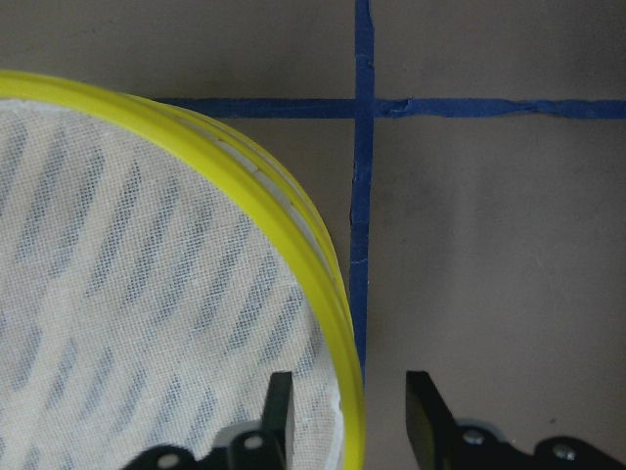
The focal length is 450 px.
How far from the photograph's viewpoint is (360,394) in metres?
0.148

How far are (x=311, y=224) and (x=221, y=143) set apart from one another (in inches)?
1.73

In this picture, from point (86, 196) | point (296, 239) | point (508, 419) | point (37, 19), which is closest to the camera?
point (296, 239)

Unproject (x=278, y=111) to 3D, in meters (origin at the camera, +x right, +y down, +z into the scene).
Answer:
(-0.019, -0.065, 0.235)

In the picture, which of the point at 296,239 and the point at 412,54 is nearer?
the point at 296,239

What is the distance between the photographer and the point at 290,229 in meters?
0.137

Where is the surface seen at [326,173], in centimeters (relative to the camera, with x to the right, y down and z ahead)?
(0.6, -3.3, 24.3)

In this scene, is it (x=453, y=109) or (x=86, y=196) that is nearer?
(x=86, y=196)

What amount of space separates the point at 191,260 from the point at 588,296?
0.741 feet

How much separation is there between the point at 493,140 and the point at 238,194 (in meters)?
0.164

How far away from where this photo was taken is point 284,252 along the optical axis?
0.450ft

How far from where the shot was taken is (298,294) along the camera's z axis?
0.529 ft

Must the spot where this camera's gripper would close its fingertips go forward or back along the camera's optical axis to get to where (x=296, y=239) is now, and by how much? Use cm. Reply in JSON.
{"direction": "back", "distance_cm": 2.3}

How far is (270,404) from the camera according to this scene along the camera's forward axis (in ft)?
0.440

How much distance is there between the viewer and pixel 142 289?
6.58 inches

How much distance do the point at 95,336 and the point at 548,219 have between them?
0.231 m

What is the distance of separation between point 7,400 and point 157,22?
7.16 inches

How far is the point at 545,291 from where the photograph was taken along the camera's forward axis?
0.260m

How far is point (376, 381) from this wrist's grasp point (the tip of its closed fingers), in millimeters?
115

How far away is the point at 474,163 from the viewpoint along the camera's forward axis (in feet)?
0.798

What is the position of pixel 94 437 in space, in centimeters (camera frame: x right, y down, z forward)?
(-8.7, 7.9, 17.9)

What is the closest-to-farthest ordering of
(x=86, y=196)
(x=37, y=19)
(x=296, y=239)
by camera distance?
(x=296, y=239)
(x=86, y=196)
(x=37, y=19)

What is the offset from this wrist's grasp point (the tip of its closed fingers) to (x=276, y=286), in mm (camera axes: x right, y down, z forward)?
(-26, -40, 2)

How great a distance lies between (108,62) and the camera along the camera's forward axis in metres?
0.228

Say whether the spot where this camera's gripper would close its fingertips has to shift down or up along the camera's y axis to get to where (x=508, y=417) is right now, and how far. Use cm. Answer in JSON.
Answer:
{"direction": "down", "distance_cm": 5.3}

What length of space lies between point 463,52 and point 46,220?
20.5 cm

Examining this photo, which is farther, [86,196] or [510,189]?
[510,189]
